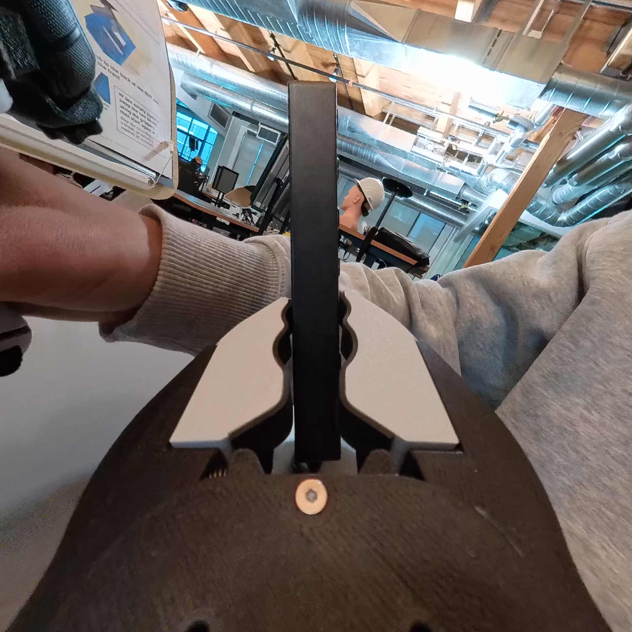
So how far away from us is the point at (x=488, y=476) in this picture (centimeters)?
Its depth is about 5.7 centimeters.
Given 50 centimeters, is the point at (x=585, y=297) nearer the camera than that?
Yes
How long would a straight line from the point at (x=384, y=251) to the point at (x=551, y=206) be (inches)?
roughly 118.7 inches
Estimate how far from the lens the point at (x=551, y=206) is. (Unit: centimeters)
Looks like 327.0 centimeters.
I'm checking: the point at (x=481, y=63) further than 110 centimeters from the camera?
Yes
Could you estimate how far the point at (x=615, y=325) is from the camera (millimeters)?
I'd say 196 millimeters.
